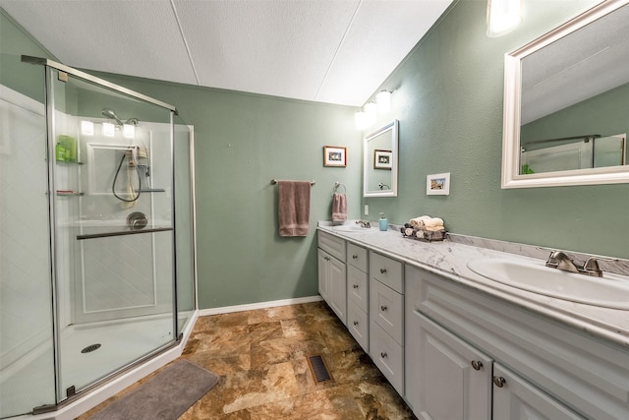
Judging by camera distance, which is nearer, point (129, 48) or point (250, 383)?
point (250, 383)

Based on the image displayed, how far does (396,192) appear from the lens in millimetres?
1789

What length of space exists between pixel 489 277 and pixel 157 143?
243 cm

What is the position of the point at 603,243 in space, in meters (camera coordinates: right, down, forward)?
(1.06, 0.12, 0.74)

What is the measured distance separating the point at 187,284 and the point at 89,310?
0.74 metres

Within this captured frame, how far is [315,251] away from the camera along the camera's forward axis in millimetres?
2303

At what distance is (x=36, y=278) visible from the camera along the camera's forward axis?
4.57ft

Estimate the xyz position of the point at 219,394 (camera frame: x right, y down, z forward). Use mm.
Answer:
(-554, 1080, 1192)

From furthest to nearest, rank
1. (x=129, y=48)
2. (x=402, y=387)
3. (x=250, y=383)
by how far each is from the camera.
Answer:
(x=129, y=48), (x=250, y=383), (x=402, y=387)

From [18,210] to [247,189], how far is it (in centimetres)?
150

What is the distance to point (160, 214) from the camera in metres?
1.82

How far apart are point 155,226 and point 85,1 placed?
1.50 metres

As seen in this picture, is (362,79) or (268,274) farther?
(268,274)

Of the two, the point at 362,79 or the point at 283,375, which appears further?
the point at 362,79

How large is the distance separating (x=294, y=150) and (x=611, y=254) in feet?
6.92

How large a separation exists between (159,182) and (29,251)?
0.88 meters

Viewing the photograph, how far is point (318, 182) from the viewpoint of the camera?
7.50 feet

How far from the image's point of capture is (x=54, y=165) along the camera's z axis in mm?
1136

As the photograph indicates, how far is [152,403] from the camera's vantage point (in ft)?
3.72

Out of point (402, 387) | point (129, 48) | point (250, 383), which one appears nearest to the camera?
point (402, 387)

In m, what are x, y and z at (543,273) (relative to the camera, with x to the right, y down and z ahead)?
(0.88, 0.25, 0.79)

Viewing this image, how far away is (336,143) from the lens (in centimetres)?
231

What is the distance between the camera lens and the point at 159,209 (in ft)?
6.00
